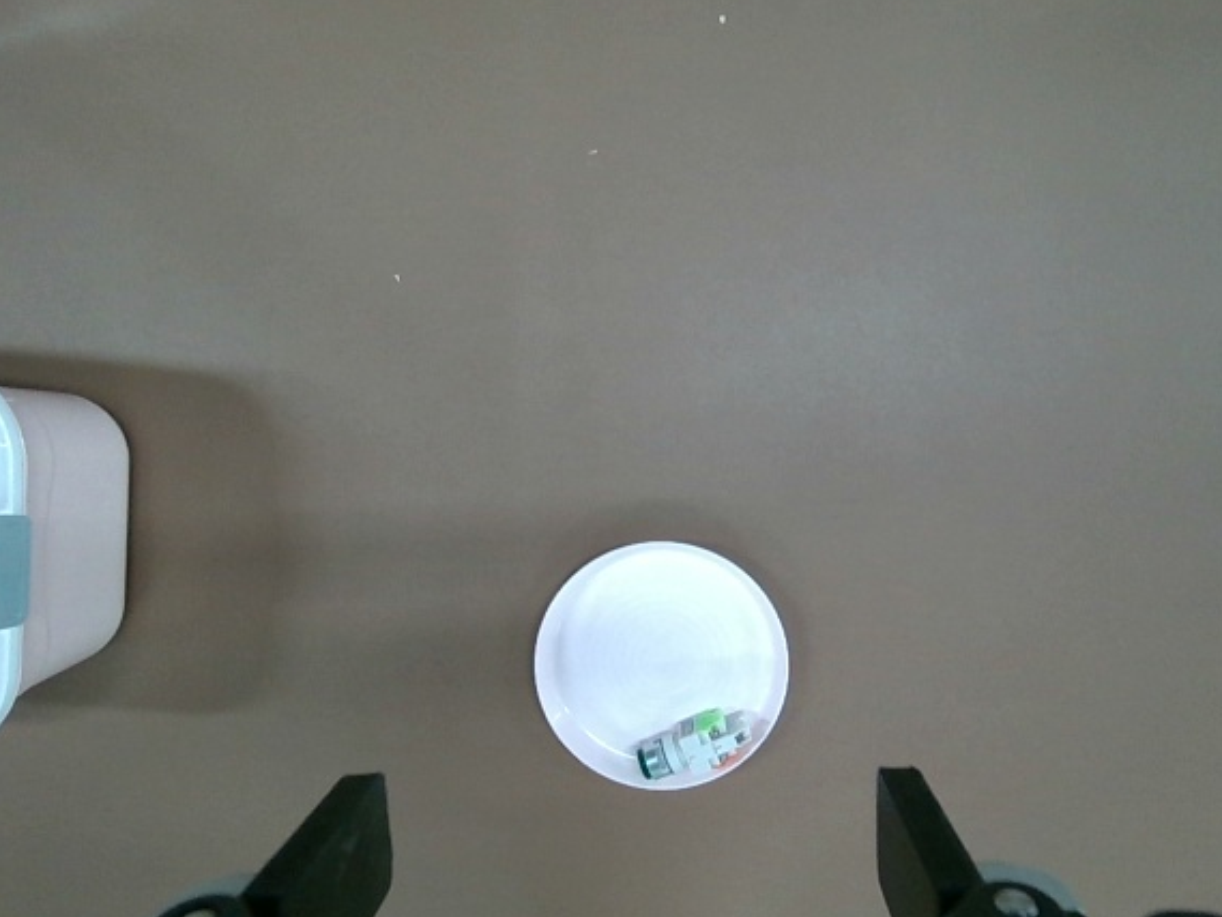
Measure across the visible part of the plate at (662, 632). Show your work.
Real size ≈ 18.4 cm
Opposite edges: (535, 665), (787, 665)
Size in the image = 787 − 535 = 252 px
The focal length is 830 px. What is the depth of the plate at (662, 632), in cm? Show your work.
Depth = focal length × real size / size in the image = 830 × 18.4 / 252 = 60.6 cm
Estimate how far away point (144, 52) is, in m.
0.589
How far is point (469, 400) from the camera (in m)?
0.606
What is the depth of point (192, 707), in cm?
62.9
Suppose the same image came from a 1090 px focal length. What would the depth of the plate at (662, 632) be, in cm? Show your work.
Depth = focal length × real size / size in the image = 1090 × 18.4 / 252 = 79.6 cm
